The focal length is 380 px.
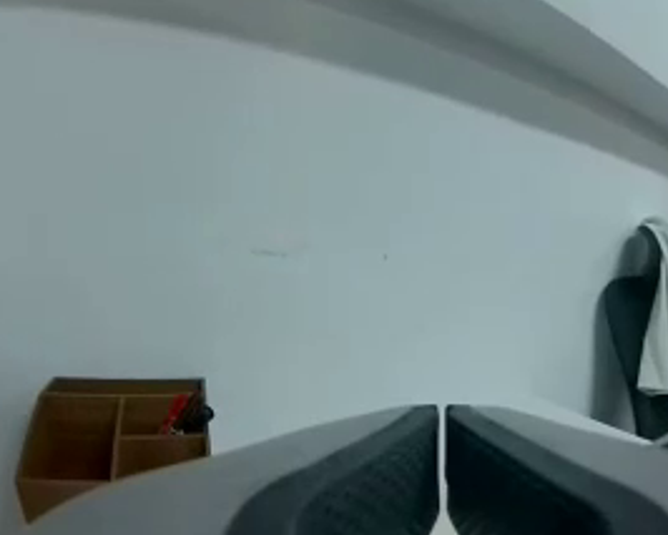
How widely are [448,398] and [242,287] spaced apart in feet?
1.312

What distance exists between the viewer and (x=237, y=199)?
1.681 ft

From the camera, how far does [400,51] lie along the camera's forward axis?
0.566 m

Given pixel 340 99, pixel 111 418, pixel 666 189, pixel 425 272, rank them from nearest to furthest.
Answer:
pixel 111 418 < pixel 340 99 < pixel 425 272 < pixel 666 189

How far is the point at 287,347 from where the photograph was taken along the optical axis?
0.549m

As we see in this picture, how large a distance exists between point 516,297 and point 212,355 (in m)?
0.546

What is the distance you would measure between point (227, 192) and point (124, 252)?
0.494ft

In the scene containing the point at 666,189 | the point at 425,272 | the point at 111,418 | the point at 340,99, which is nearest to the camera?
the point at 111,418

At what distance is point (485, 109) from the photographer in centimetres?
63.1

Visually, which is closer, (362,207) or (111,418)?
(111,418)

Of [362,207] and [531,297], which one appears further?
[531,297]

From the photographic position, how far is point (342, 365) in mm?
577

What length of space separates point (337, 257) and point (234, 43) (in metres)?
0.341

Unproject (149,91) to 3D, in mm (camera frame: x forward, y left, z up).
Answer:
(462, 251, 219)

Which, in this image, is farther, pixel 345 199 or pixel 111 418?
pixel 345 199

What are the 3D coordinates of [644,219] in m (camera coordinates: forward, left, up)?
(0.851, -0.886, 0.117)

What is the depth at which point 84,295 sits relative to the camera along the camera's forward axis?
46.0 cm

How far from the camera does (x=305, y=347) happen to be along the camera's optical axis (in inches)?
21.92

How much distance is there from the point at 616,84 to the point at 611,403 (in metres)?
0.863

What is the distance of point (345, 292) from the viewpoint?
0.571 metres

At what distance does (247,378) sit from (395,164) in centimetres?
38.5

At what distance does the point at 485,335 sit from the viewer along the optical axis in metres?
0.668

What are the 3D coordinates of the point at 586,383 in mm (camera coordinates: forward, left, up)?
(795, -604, -310)
